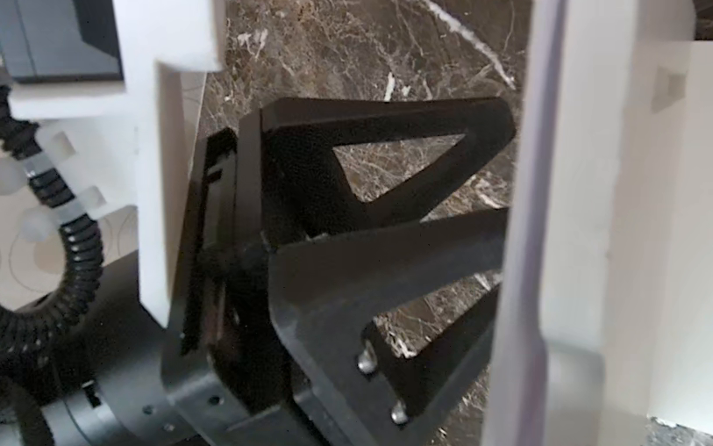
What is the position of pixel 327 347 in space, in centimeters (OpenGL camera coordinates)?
(-0.7, -2.5, -13.2)

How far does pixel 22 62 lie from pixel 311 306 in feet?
0.254

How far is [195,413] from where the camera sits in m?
0.134

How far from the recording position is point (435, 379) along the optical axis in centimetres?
15.9

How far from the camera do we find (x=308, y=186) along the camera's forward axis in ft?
0.642

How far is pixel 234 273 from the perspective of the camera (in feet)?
0.487

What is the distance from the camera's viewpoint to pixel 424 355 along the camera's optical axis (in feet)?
0.545

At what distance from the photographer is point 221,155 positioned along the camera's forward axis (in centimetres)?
19.7

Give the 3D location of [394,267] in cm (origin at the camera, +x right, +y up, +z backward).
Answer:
(0.8, -0.9, -13.3)

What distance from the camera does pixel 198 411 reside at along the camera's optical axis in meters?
0.133

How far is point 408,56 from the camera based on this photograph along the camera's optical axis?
0.366 metres

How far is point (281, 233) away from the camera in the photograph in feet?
0.537

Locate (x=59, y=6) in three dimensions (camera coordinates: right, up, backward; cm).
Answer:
(-6.0, 4.1, -11.2)
